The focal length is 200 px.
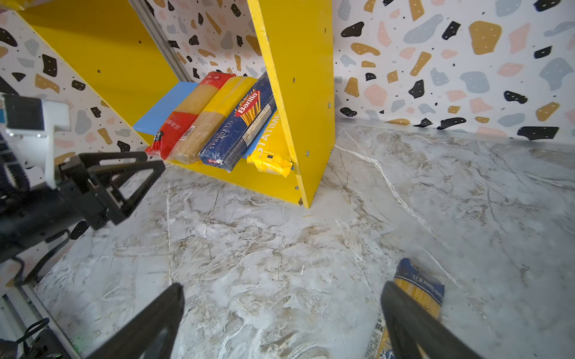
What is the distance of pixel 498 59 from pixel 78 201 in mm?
688

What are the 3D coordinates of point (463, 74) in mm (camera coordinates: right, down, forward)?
(371, -198, 416)

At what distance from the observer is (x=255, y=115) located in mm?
397

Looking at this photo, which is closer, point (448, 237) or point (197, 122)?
point (448, 237)

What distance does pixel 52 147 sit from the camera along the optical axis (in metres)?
0.22

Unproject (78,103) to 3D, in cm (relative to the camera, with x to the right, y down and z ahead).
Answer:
(-57.4, -19.5, 56.5)

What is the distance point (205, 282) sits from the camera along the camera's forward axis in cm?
41.6

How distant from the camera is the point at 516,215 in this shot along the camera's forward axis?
0.36m

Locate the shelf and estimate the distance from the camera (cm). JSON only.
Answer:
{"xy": [299, 93], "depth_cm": 28.1}

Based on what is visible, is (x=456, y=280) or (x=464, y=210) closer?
(x=456, y=280)

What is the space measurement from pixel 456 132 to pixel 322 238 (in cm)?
41.5

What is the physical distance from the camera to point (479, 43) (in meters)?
0.37

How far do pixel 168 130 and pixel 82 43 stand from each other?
259mm

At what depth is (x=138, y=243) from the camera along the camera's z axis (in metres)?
0.51

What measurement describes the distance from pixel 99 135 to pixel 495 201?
1.01 meters

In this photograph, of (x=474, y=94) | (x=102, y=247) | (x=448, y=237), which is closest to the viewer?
(x=448, y=237)

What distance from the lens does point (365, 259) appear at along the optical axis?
37.3cm

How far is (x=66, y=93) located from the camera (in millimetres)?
542
